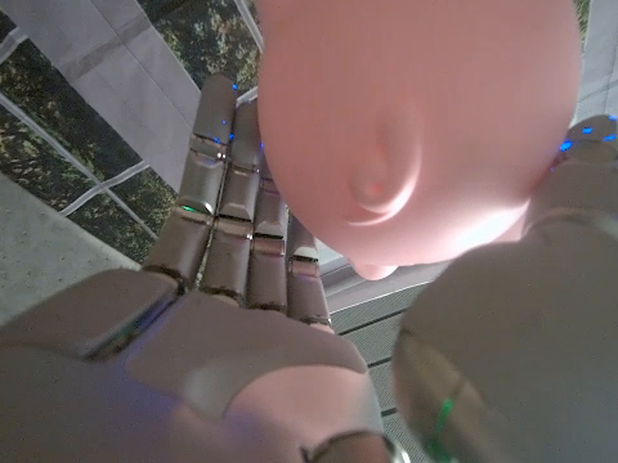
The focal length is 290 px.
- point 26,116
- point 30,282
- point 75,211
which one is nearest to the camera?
point 26,116

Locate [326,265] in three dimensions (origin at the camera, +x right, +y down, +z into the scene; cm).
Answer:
(4.6, 8.1, 73.2)

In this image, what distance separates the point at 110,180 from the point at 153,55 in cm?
24.0

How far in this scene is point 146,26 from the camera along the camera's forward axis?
0.402 m

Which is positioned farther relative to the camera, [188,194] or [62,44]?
[62,44]

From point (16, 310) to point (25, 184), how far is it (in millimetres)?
207

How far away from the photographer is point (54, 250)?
0.578 meters

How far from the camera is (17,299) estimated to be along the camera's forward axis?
1.683 feet

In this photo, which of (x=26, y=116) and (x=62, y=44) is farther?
(x=26, y=116)

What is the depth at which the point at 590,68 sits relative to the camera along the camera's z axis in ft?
1.518

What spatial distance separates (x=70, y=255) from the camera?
1.976 ft

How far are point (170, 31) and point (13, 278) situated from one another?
469 mm

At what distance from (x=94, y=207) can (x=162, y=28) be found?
356 millimetres

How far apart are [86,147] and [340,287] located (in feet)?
1.960

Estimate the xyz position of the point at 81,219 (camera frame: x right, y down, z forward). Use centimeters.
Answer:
(-45.8, -2.2, 60.1)

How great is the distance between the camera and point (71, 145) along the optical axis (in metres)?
0.502

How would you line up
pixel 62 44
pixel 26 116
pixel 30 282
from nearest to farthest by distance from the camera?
1. pixel 62 44
2. pixel 26 116
3. pixel 30 282

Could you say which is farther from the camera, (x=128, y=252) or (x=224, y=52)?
(x=128, y=252)

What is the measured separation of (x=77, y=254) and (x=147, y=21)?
457 millimetres

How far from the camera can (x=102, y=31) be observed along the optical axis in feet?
1.322

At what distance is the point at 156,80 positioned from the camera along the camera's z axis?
1.455ft

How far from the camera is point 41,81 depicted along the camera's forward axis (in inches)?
17.29

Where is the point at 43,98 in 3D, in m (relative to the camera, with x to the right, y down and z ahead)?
(-0.397, -0.184, 0.453)
